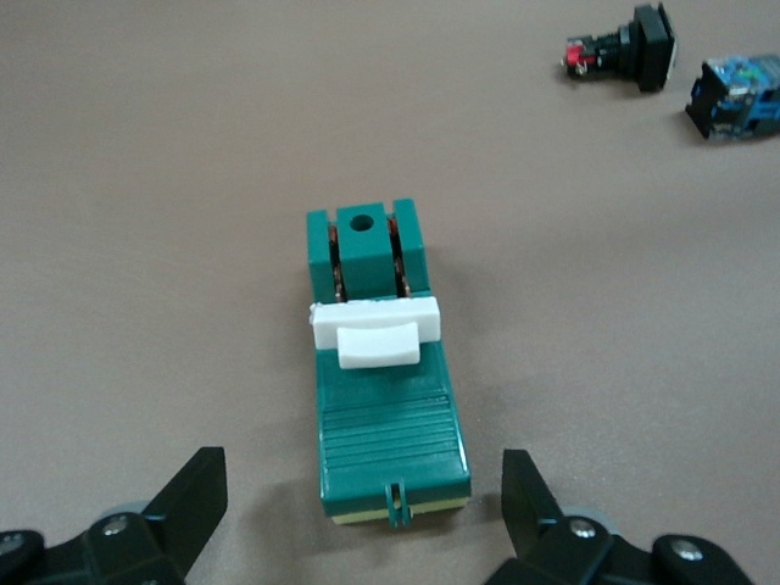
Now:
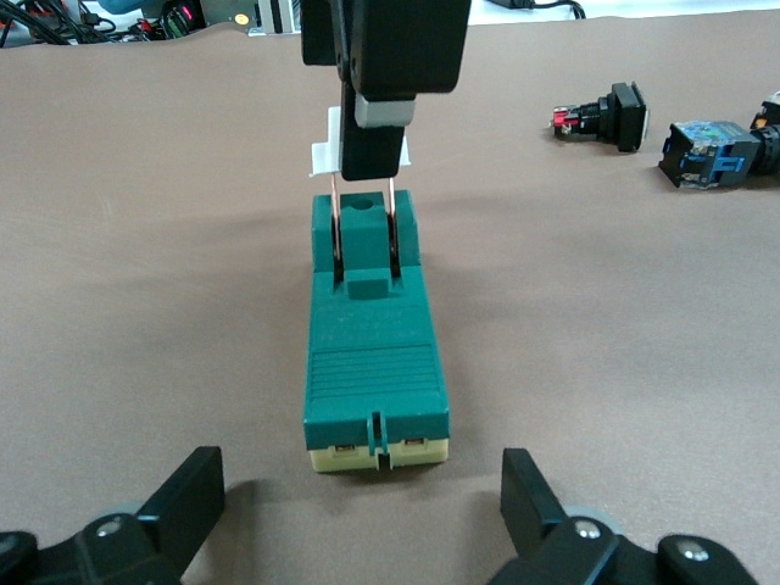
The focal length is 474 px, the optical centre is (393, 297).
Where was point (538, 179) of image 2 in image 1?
[550, 137]
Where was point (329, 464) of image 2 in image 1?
[350, 521]
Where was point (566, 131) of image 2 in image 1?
[581, 70]
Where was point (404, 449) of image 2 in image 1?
[424, 504]
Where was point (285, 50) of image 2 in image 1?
out of view
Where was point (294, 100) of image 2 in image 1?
[271, 41]
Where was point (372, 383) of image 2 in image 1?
[388, 447]
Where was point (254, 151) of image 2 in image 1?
[233, 117]
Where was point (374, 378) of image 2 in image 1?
[390, 441]
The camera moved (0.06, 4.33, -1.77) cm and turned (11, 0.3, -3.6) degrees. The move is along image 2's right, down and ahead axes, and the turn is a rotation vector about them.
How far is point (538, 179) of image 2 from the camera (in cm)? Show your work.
In image 1: (550, 137)
Lens distortion: small
Without the rotation = (550, 137) rotated by (-11, -0.3, 3.6) degrees = (547, 243)
Shift in y = 243 - 179 = 64 px
Pixels from centre = 243 - 297 = -54 px
Depth = (focal length * move down - pixels from centre * move ahead) / shift = (474 * 4.33 - (-54) * (-1.77)) / 64 = (2052.42 - 95.58) / 64 = 1956.84 / 64 = 30.6 cm
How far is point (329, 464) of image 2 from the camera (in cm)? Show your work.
In image 1: (350, 521)
Lens distortion: small
Without the rotation = (350, 521) rotated by (-11, -0.3, 3.6) degrees = (323, 641)
Shift in y = 641 - 464 = 177 px
Pixels from centre = 641 - 297 = 344 px
Depth = (focal length * move down - pixels from centre * move ahead) / shift = (474 * 4.33 - 344 * (-1.77)) / 177 = (2052.42 - (-608.88)) / 177 = 2661.3 / 177 = 15.0 cm
